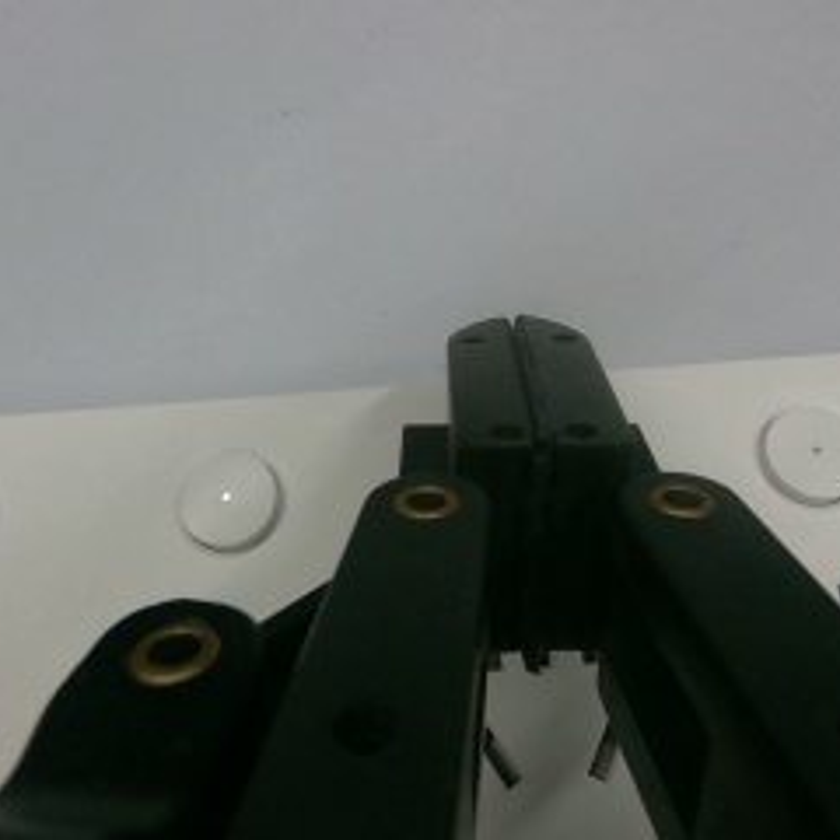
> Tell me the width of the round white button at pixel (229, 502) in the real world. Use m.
0.015
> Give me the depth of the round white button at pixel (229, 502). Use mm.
109
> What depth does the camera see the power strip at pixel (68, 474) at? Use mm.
113
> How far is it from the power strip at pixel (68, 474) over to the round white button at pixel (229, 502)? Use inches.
1.0
